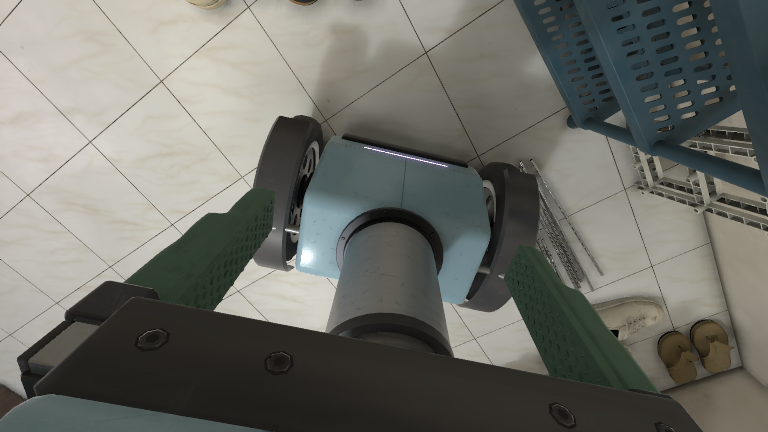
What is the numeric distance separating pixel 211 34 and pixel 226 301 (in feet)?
2.707

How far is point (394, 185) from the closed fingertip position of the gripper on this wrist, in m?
0.486

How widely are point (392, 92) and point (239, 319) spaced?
0.847m

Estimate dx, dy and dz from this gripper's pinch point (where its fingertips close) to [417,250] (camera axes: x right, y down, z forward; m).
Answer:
(0.046, 0.043, 0.353)

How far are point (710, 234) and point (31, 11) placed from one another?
187.9cm

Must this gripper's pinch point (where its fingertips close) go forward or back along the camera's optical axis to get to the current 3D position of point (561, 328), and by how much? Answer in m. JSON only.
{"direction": "back", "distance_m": 0.042}

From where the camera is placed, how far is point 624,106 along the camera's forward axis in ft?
1.873

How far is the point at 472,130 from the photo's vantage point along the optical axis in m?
0.874

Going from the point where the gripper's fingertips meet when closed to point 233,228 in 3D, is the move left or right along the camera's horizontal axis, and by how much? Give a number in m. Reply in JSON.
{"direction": "left", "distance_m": 0.056}

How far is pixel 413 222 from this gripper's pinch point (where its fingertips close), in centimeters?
42.5

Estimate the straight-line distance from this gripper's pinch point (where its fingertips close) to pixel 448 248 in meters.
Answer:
0.467

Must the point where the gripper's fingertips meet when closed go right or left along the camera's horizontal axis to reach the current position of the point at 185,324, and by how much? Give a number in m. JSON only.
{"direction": "left", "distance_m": 0.040}

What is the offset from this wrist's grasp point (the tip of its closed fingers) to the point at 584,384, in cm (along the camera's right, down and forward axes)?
(3.5, 2.4, -8.6)

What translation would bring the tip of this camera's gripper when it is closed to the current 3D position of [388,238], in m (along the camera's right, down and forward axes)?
(0.002, 0.025, 0.360)

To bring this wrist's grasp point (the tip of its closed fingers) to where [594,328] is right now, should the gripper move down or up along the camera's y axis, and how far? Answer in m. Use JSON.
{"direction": "down", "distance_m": 0.026}

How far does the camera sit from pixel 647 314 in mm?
1046

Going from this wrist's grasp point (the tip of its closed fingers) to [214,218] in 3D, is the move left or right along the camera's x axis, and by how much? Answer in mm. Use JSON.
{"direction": "left", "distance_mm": 63}

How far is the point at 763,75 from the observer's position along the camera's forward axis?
31.7cm

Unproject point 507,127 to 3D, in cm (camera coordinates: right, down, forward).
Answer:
(32.2, -23.1, 86.7)

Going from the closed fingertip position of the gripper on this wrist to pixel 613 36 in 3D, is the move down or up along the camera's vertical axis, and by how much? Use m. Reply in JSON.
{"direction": "up", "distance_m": 0.287}
